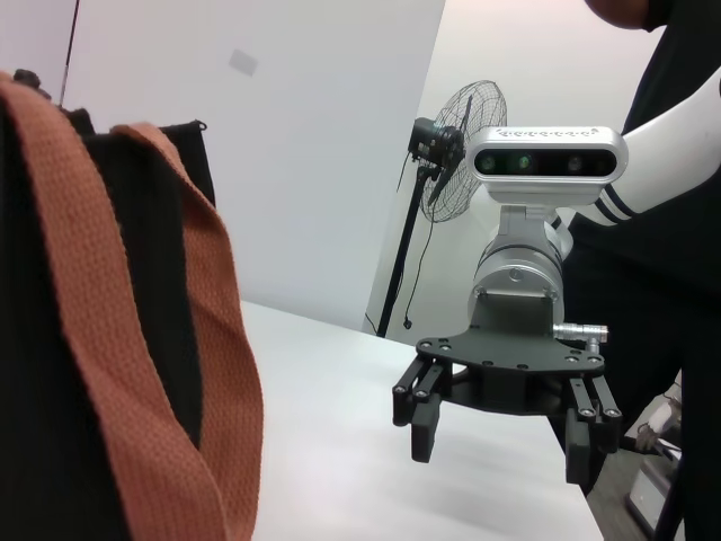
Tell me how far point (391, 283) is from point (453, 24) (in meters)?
1.005

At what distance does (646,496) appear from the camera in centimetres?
233.6

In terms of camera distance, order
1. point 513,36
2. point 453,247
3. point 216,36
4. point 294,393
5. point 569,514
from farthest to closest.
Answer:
point 453,247, point 513,36, point 216,36, point 294,393, point 569,514

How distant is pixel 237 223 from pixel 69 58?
0.253 meters

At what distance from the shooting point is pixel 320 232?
800 millimetres

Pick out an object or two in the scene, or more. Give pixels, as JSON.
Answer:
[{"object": "bag", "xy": [28, 371]}, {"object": "standing fan", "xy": [462, 135]}]

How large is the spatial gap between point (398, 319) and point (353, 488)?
250.1 cm

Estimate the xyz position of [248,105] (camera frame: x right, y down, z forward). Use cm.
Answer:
(-11.6, -18.7, 76.2)

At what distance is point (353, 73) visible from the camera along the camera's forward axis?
2.477 feet

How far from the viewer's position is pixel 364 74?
75.6 cm

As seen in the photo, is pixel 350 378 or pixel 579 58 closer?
pixel 350 378

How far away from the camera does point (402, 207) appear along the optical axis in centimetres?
268.9

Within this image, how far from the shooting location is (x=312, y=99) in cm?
76.1

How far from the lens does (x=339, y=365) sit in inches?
25.88

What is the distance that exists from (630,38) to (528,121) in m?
0.417

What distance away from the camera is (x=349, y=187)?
789 millimetres

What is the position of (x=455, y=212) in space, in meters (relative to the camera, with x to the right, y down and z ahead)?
(0.400, -0.239, 2.672)

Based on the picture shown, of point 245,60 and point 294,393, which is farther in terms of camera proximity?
point 245,60
